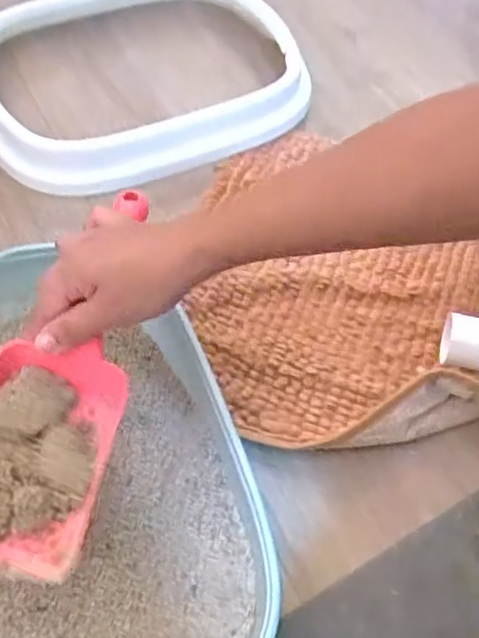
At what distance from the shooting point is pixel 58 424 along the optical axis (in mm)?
406

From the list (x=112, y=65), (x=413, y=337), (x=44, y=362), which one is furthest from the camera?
(x=112, y=65)

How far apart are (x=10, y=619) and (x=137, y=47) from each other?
65.6 centimetres

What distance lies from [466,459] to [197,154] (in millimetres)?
414

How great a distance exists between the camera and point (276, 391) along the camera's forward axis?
0.57 m

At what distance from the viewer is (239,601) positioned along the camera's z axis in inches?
18.03

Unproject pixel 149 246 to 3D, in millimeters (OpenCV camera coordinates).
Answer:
(-51, -41, 360)

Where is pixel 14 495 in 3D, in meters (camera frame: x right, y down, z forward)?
(-0.128, 0.100, 0.370)

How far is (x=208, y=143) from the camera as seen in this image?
71.1 centimetres

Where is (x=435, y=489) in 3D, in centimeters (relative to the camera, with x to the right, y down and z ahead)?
(16.1, 14.0, 54.0)

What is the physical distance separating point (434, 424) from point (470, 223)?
26.2cm

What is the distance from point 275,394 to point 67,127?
1.332 feet

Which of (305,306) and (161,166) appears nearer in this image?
(305,306)

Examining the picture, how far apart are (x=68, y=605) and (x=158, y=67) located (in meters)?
0.61

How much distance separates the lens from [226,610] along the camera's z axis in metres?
0.46

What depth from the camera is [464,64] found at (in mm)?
937

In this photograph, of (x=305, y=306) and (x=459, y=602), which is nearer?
(x=459, y=602)

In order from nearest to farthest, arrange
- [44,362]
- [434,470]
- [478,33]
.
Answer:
[44,362]
[434,470]
[478,33]

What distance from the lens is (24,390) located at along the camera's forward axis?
1.332 feet

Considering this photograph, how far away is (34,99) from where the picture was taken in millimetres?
745

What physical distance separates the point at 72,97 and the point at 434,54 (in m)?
0.52

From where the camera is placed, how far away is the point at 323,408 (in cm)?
56.2

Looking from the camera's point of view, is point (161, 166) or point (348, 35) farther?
point (348, 35)
